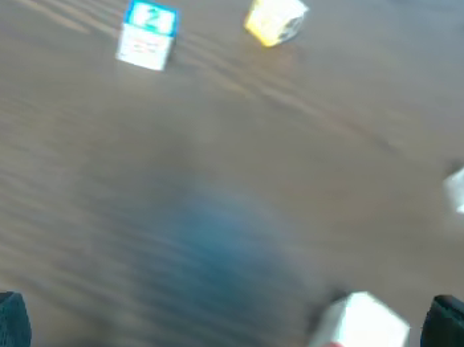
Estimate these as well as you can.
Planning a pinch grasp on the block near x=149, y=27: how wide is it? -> Just about 0.032m.
